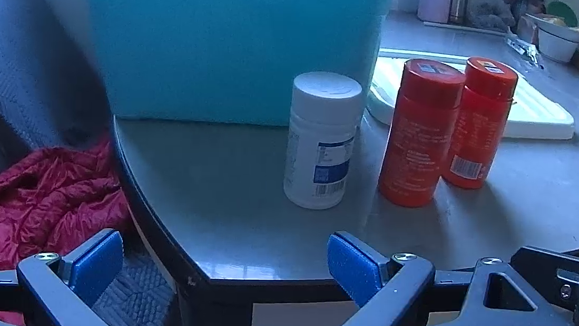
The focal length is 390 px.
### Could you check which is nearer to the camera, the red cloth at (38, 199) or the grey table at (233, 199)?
grey table

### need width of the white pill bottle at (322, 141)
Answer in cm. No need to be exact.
5

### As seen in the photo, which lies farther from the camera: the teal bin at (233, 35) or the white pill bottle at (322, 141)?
teal bin

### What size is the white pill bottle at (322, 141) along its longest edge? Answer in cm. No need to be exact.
11

